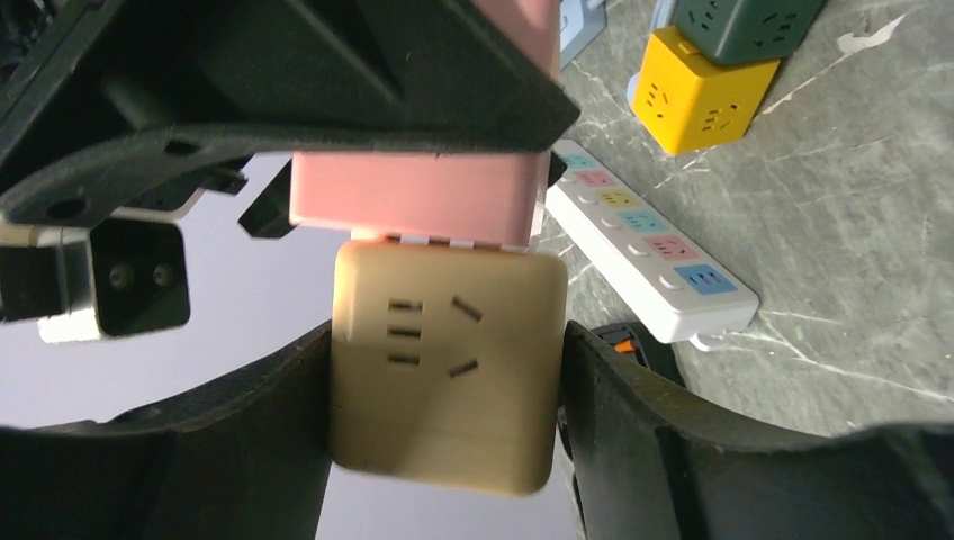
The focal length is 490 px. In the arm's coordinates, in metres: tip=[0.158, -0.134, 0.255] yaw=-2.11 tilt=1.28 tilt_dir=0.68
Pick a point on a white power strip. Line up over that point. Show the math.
White power strip: at (690, 300)
Spot straight below the gripper: right of the image
Gap right in the image ≈ -0.099 m
Gap up in the image ≈ -0.093 m
Image right, in the arm's axes = (cos(yaw), sin(yaw)) = (cos(-2.11), sin(-2.11)) = (-0.513, -0.858)
Image up, in the arm's axes = (-sin(yaw), cos(yaw)) = (0.858, -0.513)
Move = gap right · image right + gap up · image up = -0.099 · (-0.513, -0.858) + (-0.093) · (0.858, -0.513) = (-0.029, 0.133) m
Target = tip + move = (0.158, -0.134) + (-0.029, 0.133) = (0.129, -0.001) m
Length of the move = √((-0.029)² + 0.133²) = 0.136 m
Lined up before moving (within 0.02 m)? 0.136 ≥ 0.02, so no
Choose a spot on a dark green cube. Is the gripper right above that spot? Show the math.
Dark green cube: at (744, 30)
Spot straight below the gripper: right of the image
Gap right in the image ≈ -0.126 m
Gap up in the image ≈ 0.069 m
Image right, in the arm's axes = (cos(yaw), sin(yaw)) = (cos(-2.11), sin(-2.11)) = (-0.513, -0.858)
Image up, in the arm's axes = (-sin(yaw), cos(yaw)) = (0.858, -0.513)
Move = gap right · image right + gap up · image up = -0.126 · (-0.513, -0.858) + 0.069 · (0.858, -0.513) = (0.124, 0.073) m
Target = tip + move = (0.158, -0.134) + (0.124, 0.073) = (0.282, -0.061) m
Length of the move = √(0.124² + 0.073²) = 0.144 m
Lined up (within 0.02 m)? 0.144 ≥ 0.02, so no
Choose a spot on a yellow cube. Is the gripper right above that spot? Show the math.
Yellow cube: at (696, 98)
Spot straight below the gripper: right of the image
Gap right in the image ≈ -0.137 m
Gap up in the image ≈ 0.031 m
Image right, in the arm's axes = (cos(yaw), sin(yaw)) = (cos(-2.11), sin(-2.11)) = (-0.513, -0.858)
Image up, in the arm's axes = (-sin(yaw), cos(yaw)) = (0.858, -0.513)
Move = gap right · image right + gap up · image up = -0.137 · (-0.513, -0.858) + 0.031 · (0.858, -0.513) = (0.097, 0.102) m
Target = tip + move = (0.158, -0.134) + (0.097, 0.102) = (0.255, -0.032) m
Length of the move = √(0.097² + 0.102²) = 0.141 m
Lined up (within 0.02 m)? 0.141 ≥ 0.02, so no
